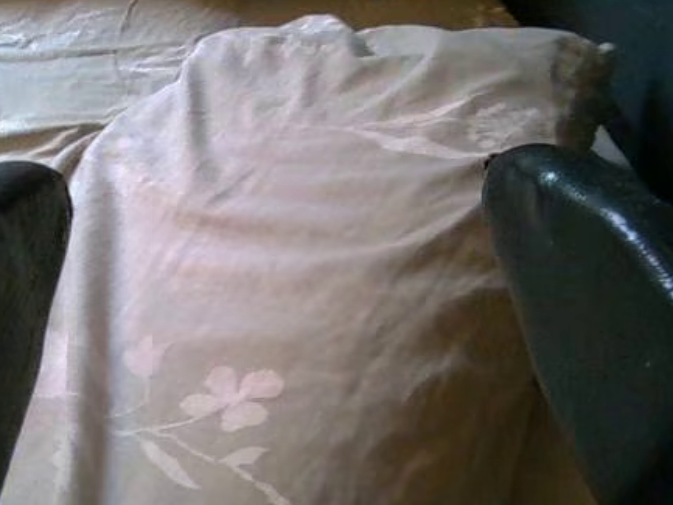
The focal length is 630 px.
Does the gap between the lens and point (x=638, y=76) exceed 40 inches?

No.

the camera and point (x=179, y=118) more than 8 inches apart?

Yes.

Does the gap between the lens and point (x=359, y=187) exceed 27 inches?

No.

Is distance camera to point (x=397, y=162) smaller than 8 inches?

No.

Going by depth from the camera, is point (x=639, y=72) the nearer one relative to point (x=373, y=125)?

No.

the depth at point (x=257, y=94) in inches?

19.2 inches or so.

